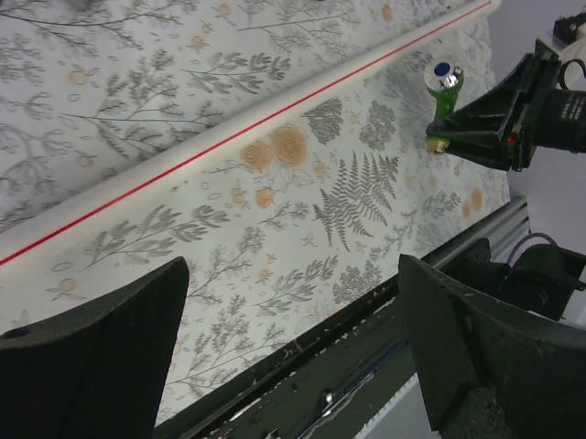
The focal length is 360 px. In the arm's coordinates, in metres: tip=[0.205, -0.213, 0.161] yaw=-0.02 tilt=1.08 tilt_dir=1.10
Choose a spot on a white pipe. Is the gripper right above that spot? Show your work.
White pipe: pixel (41, 237)
Going straight down, the gripper lands at: (166, 255)
Error right in the image ≈ -0.079 m
Error up in the image ≈ 0.012 m
Image right, in the arm's axes = (cos(yaw), sin(yaw)) = (cos(-0.02), sin(-0.02)) = (1.000, -0.020)
Image up, in the arm's axes = (-sin(yaw), cos(yaw)) = (0.020, 1.000)
Move = error right · image right + error up · image up = -0.079 · (1.000, -0.020) + 0.012 · (0.020, 1.000) = (-0.079, 0.014) m
New position = tip + move = (0.205, -0.213) + (-0.079, 0.014) = (0.126, -0.199) m
Distance to move = √((-0.079)² + 0.014²) = 0.080 m
Lined up (within 0.02 m)? 0.080 ≥ 0.02, so no
